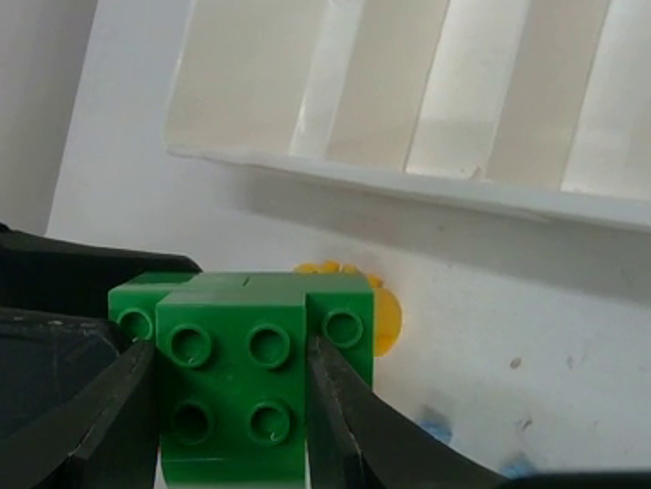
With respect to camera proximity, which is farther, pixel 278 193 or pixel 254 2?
pixel 278 193

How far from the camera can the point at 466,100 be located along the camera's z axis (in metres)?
0.350

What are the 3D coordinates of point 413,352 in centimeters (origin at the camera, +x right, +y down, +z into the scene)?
(4.4, 5.5, 35.0)

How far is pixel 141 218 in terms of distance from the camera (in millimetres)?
552

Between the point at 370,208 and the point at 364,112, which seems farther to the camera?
the point at 370,208

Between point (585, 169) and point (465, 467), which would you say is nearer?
point (465, 467)

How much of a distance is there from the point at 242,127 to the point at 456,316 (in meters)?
0.171

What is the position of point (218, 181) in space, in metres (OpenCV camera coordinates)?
(-0.078, -0.046, 0.489)

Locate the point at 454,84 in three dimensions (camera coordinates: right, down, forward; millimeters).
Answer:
(65, -81, 357)

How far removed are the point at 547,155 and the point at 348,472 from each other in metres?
0.241

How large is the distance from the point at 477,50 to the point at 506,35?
0.052ft

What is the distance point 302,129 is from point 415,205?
0.104 meters

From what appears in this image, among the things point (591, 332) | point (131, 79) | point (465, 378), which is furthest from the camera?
point (131, 79)

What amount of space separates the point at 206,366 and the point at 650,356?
0.674 ft

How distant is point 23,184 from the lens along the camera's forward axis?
724mm

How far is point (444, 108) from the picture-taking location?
0.358m

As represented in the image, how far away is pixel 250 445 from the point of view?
0.466 ft

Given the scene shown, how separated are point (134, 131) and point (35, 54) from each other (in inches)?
8.75

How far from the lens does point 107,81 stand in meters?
0.638

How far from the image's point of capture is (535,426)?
0.991 feet

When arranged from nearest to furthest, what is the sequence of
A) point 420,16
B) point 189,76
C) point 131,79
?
point 420,16, point 189,76, point 131,79

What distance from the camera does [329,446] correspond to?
0.097 m

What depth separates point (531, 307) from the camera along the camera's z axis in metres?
0.313
